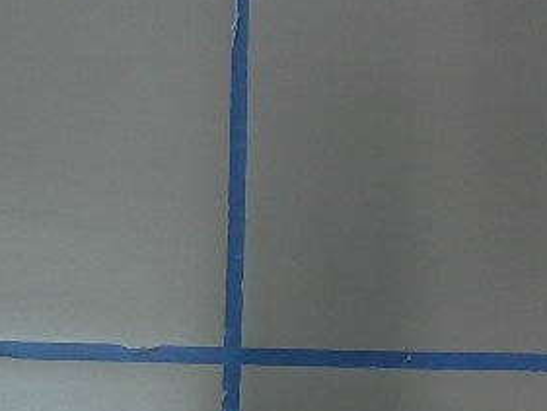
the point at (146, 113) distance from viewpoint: 20.4 inches.
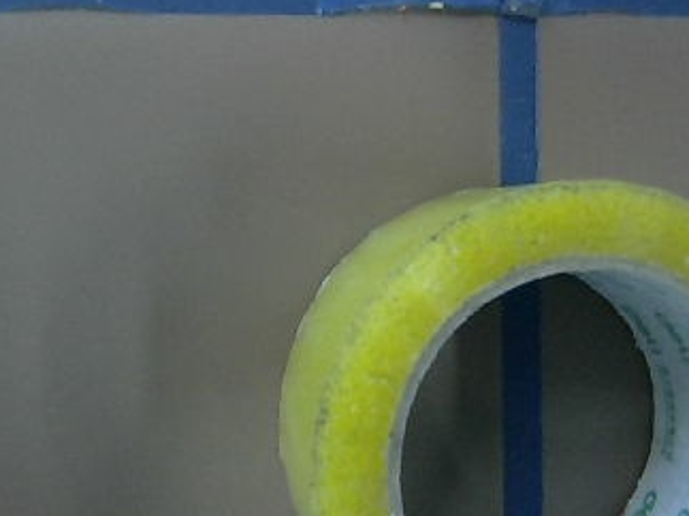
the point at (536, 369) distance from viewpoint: 9.4 inches.
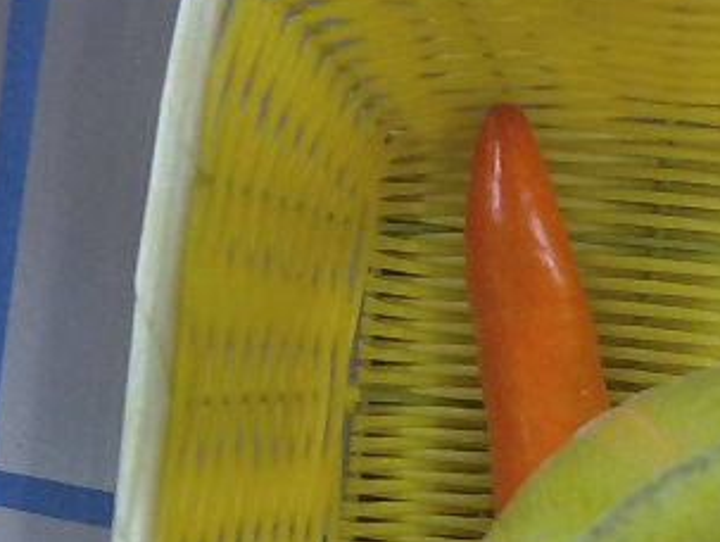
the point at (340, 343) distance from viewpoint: 10.8 inches.
